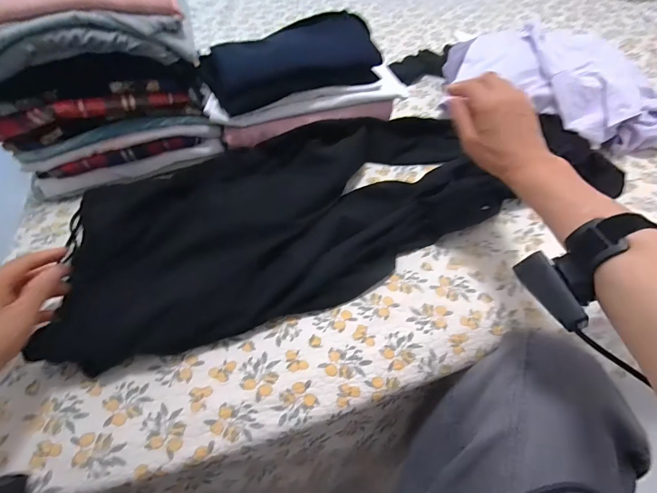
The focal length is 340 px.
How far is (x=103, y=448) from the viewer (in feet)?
1.036

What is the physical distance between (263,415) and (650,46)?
121.0 cm

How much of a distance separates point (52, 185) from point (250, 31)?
2.406 feet

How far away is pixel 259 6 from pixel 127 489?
126.1cm

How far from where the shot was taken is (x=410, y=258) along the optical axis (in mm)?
452

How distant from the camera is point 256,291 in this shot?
40.4 centimetres

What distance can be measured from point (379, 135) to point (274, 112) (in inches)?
7.02

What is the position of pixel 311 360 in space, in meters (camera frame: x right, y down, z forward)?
(-0.018, 0.124, 0.372)

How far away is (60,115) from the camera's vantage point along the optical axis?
0.457 metres

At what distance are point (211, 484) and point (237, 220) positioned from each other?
1.019ft

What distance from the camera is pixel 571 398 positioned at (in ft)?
1.037

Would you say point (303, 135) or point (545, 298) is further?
point (303, 135)

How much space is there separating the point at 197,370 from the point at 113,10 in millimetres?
433

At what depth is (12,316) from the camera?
293mm

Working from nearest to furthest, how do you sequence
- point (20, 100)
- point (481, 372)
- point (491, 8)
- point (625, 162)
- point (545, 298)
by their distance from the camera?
point (545, 298) → point (481, 372) → point (20, 100) → point (625, 162) → point (491, 8)

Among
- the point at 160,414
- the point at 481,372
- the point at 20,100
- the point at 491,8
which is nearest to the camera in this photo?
the point at 160,414

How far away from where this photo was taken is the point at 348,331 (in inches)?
15.29

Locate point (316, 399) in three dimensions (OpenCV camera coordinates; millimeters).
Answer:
(-12, 160, 354)

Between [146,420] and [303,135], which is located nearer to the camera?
[146,420]

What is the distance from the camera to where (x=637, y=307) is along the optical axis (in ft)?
0.773

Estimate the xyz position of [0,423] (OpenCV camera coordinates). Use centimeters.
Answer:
(-30.6, 16.5, 31.6)

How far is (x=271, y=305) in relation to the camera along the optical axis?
1.332 ft

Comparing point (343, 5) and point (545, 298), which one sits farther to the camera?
point (343, 5)
